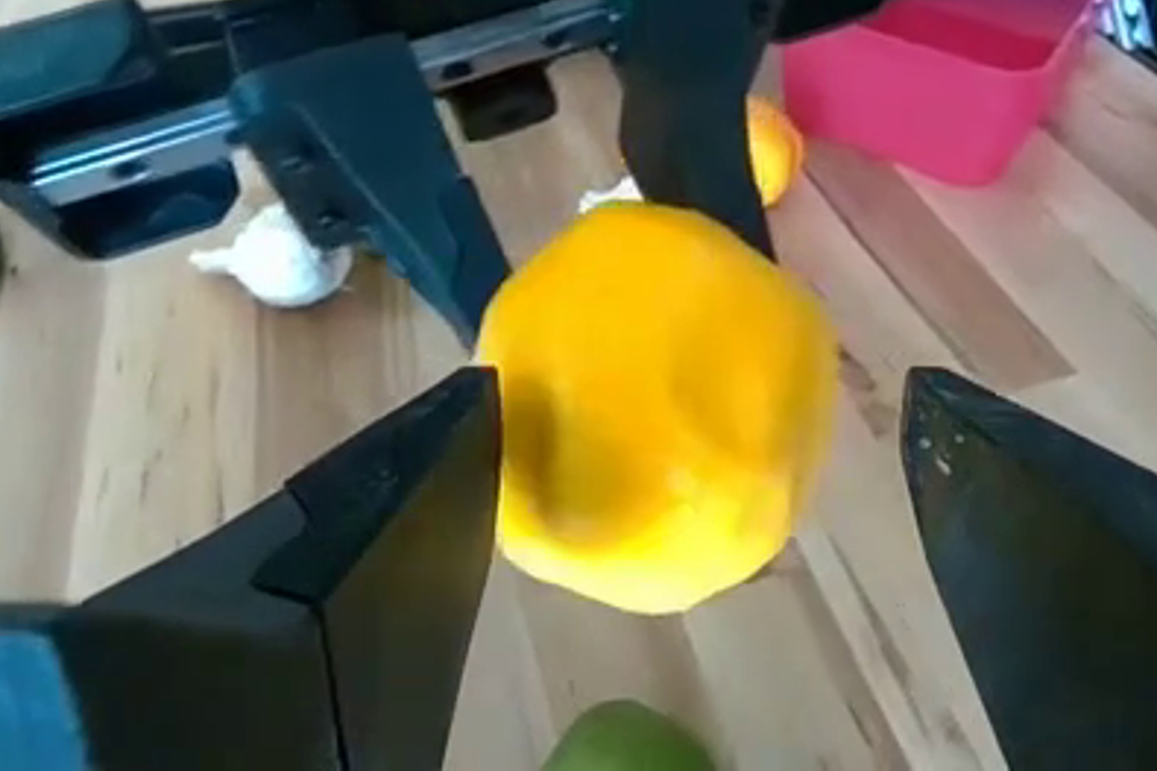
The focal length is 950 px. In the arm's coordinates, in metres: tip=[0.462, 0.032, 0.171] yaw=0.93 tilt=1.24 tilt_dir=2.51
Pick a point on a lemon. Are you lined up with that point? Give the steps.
Lemon: at (660, 406)
Spot straight below the gripper: (714, 438)
Gap right in the image ≈ -0.006 m
Gap up in the image ≈ 0.000 m
Image right, in the arm's axes = (cos(yaw), sin(yaw)) = (cos(0.93), sin(0.93)) = (0.598, 0.802)
Image up, in the arm's axes = (-sin(yaw), cos(yaw)) = (-0.802, 0.598)
Move = gap right * image right + gap up * image up = -0.006 * (0.598, 0.802) + 0.000 * (-0.802, 0.598) = (-0.004, -0.005) m
Target = tip + move = (0.462, 0.032) + (-0.004, -0.005) = (0.458, 0.027) m
Length of the move = sqrt((-0.004)^2 + (-0.005)^2) = 0.006 m
Lined up (within 0.02 m)? 0.006 < 0.02, so yes
